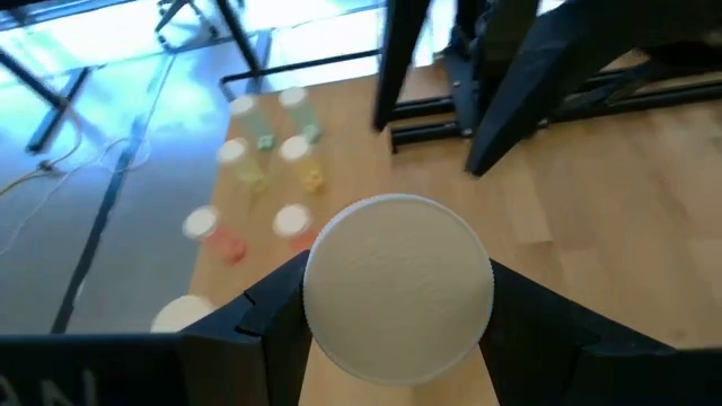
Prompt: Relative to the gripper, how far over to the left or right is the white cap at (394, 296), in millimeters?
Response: left 2

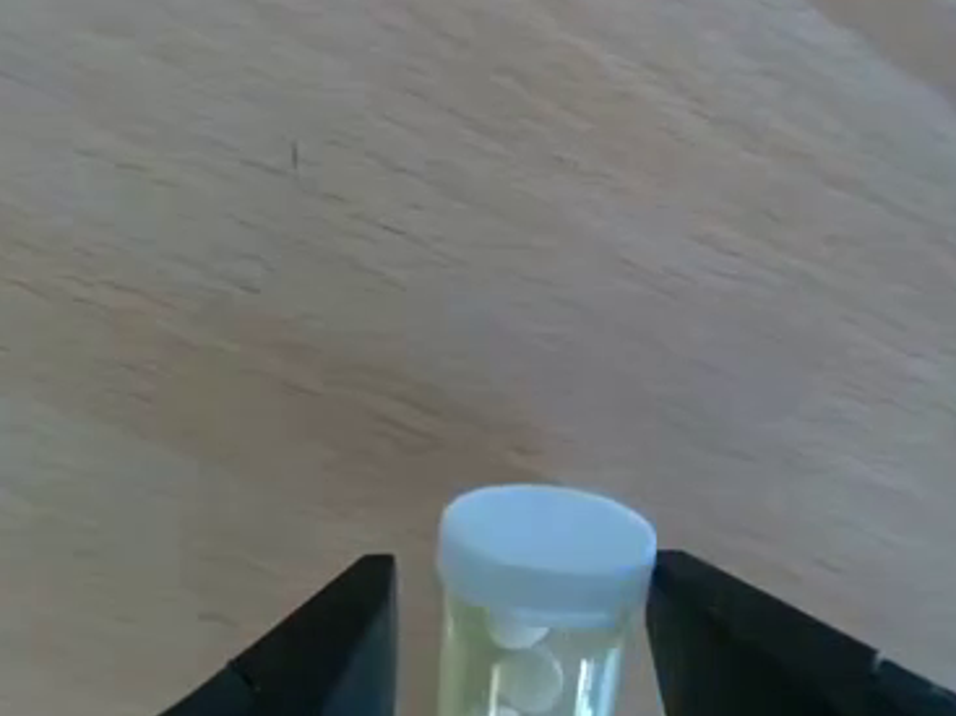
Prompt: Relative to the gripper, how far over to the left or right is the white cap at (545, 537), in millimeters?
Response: right 2

